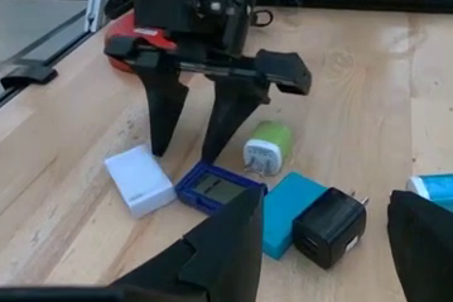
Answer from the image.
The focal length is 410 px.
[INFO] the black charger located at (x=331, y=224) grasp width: 0.05 m
